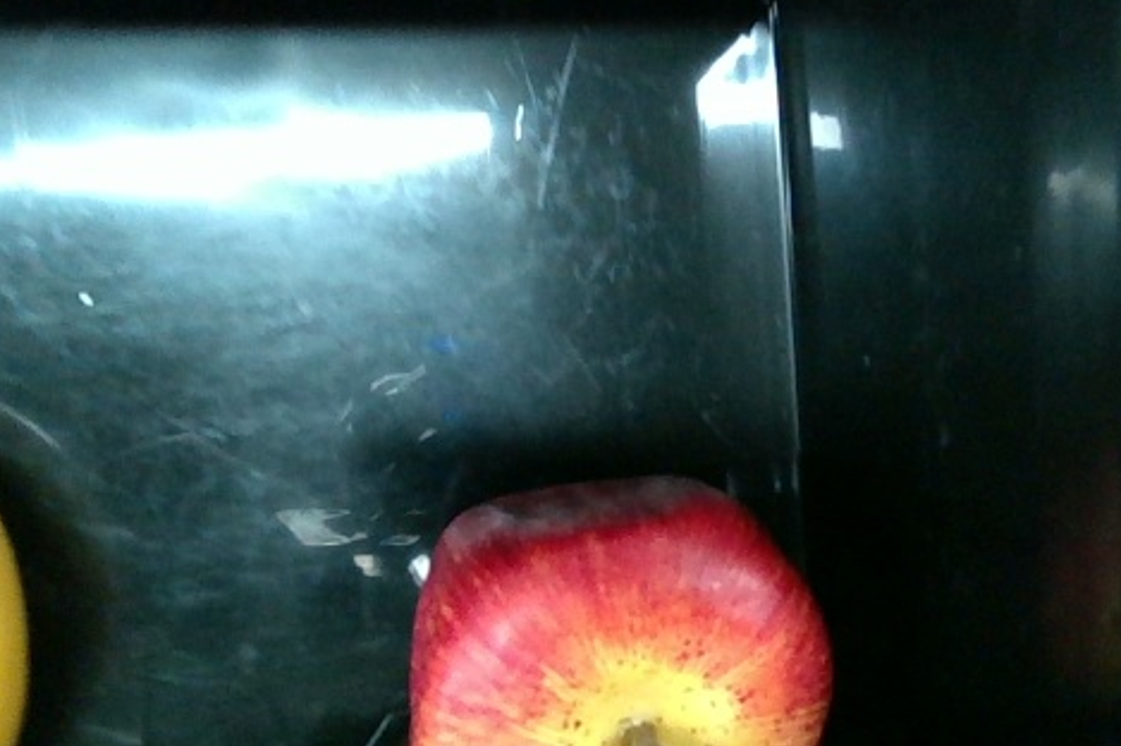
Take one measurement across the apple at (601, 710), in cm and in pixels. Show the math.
Real size ≈ 6.2 cm
Opposite edges: (412, 710), (828, 710)
Apparent size = 828 − 412 = 416 px
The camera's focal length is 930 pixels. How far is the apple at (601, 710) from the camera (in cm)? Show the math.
Distance from the camera = focal length × real size / apparent size = 930 × 6.2 / 416 = 13.9 cm
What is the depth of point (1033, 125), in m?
0.113
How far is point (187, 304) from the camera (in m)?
0.170
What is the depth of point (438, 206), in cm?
17.7
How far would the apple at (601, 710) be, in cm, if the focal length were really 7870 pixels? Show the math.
Distance from the camera = focal length × real size / apparent size = 7870 × 6.2 / 416 = 117.3 cm
